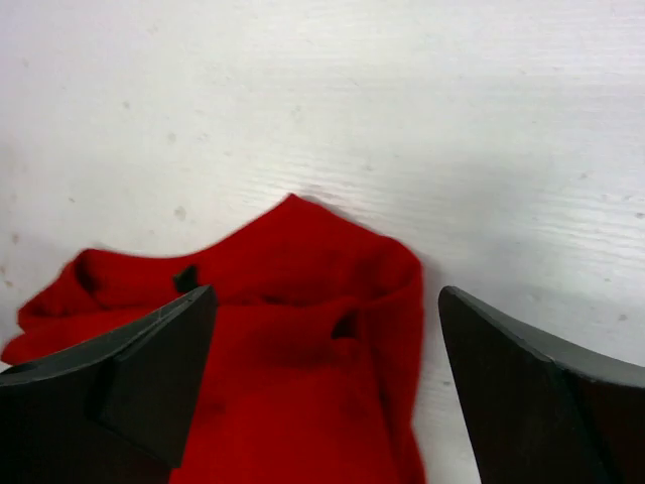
between pixel (x=72, y=320) and the shirt seen at (x=282, y=252) which is further from camera
Options: pixel (x=72, y=320) | the shirt seen at (x=282, y=252)

pixel (x=72, y=320)

I'm wondering how far pixel (x=72, y=320) is from the shirt seen at (x=282, y=252).
Options: 214mm | 152mm | 302mm

152mm

Camera-to-pixel (x=313, y=233) range?
Options: 201mm | 141mm

201mm

Pixel (x=492, y=44): less than 100mm from camera?
Options: No | Yes

No

How far from the camera would you say pixel (x=373, y=292) is?
Options: 128mm | 196mm

196mm

Tell me which of pixel (x=438, y=369) and pixel (x=184, y=114) is more distant from the lens.
Options: pixel (x=438, y=369) | pixel (x=184, y=114)

pixel (x=184, y=114)

Range to pixel (x=470, y=272)?
Options: 182mm | 100mm | 55mm

182mm

